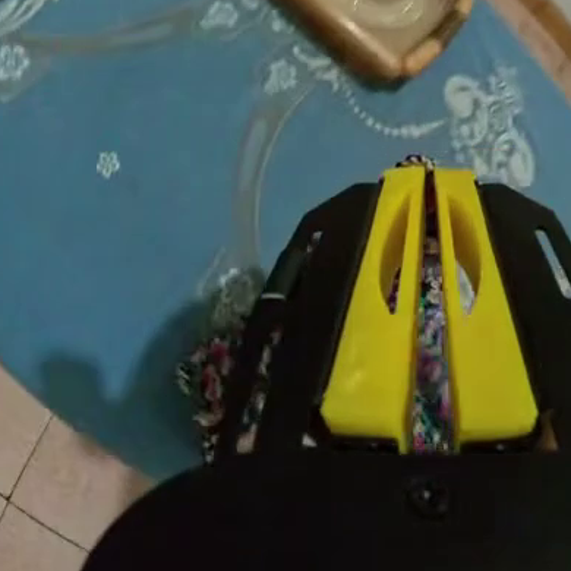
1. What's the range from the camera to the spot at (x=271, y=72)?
54.2 centimetres or so.
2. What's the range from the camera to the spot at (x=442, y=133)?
65.0 centimetres or so.
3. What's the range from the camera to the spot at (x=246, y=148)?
51.7 centimetres or so.
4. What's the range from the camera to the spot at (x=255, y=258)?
50.5 centimetres or so.
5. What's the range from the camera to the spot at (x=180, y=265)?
47.2 centimetres or so.
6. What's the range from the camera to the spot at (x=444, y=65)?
67.6 centimetres or so.
